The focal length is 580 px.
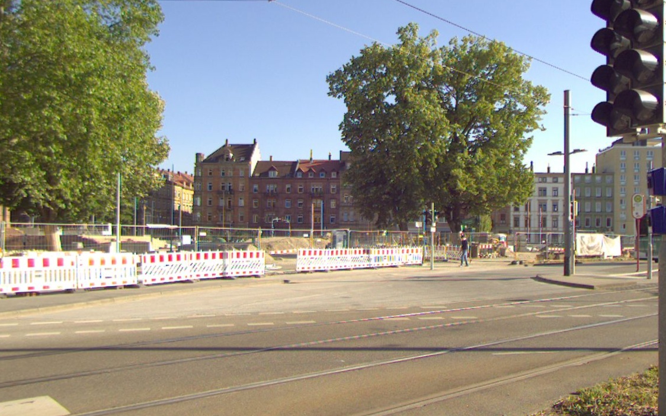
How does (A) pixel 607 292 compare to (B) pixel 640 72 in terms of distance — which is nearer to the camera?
(B) pixel 640 72

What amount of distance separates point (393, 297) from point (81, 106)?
19360mm

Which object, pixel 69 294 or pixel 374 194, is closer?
pixel 69 294

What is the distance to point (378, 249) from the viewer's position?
32611 mm

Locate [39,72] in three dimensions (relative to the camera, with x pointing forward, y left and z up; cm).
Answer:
(2700, 1311, 581)

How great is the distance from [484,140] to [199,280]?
40168 mm

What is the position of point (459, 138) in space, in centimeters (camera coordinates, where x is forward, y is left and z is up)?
(5123, -1119, 590)

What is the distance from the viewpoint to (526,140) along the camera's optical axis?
184 ft

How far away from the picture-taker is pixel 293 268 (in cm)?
2736

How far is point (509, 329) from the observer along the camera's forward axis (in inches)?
360

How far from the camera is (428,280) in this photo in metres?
20.0

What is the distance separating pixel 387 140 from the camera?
1957 inches

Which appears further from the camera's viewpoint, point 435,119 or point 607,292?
point 435,119

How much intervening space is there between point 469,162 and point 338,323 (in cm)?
4294

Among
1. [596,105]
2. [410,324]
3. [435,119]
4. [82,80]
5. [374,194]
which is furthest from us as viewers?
[374,194]

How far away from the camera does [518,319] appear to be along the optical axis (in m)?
10.3

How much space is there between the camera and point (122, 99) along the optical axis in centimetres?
3082

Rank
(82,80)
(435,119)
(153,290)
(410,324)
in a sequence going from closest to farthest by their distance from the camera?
(410,324)
(153,290)
(82,80)
(435,119)

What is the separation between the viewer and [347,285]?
17.9 m

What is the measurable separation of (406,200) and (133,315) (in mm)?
42563

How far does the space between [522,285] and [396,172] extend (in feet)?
122

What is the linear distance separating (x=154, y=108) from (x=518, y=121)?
118 feet

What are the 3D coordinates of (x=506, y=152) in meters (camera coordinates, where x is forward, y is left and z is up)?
(63.02, -18.94, 5.81)
